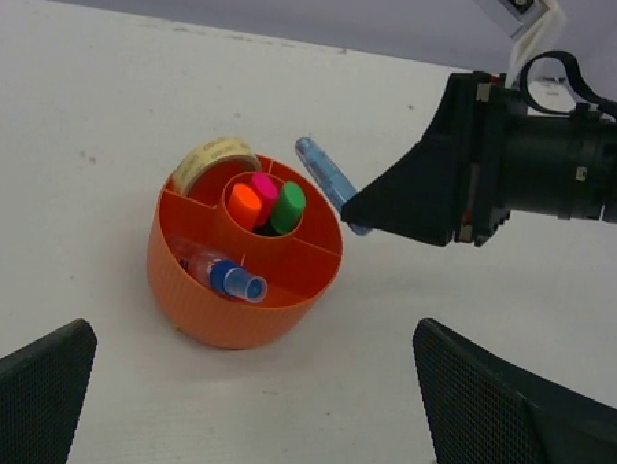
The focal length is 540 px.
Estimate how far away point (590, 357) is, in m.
0.587
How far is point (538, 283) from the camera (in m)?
0.626
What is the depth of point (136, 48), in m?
0.617
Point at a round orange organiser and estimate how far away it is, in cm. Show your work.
Position in the image: (298, 261)
Edges: (190, 333), (286, 167)
Size in the image = sqrt((286 - 190)**2 + (333 - 167)**2) = 192 px
Physical size ~ 16.1 cm
Depth = focal length * physical size / size in the image = 540 * 16.1 / 192 = 45.3 cm
